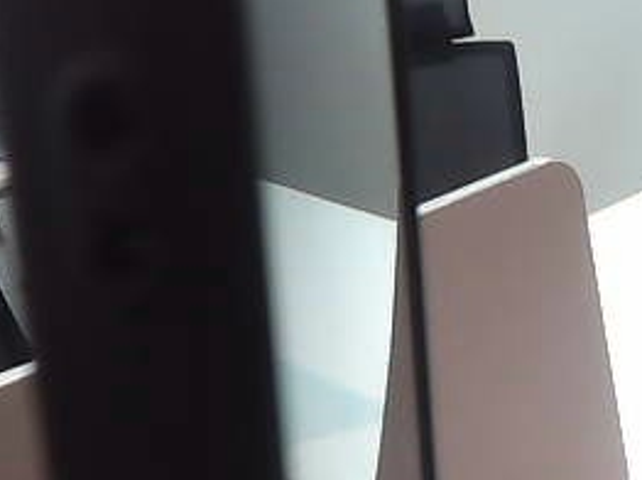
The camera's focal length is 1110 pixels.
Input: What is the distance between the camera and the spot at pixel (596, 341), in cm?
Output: 89.2 cm, roughly.
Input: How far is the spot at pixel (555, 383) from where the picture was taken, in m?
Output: Roughly 0.871 m.
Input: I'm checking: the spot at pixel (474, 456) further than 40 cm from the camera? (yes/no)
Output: Yes
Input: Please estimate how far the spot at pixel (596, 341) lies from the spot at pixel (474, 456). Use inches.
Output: 5.9 in or so.
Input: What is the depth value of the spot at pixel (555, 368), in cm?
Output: Approximately 86.9 cm.
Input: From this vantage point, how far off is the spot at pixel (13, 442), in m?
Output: About 0.652 m from the camera.
